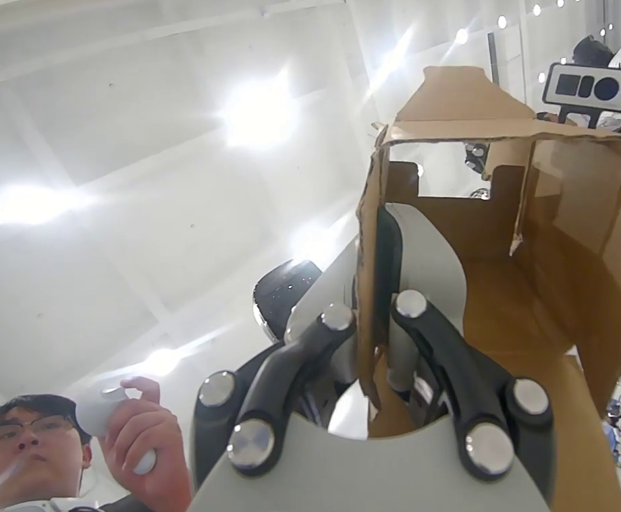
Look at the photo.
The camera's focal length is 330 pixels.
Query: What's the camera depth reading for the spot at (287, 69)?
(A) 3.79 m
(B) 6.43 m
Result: (A) 3.79 m
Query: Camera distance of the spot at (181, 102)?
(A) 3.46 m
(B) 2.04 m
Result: (A) 3.46 m
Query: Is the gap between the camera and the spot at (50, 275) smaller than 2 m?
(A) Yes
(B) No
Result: (B) No
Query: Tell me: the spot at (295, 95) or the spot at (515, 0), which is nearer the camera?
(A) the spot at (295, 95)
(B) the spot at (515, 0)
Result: (A) the spot at (295, 95)
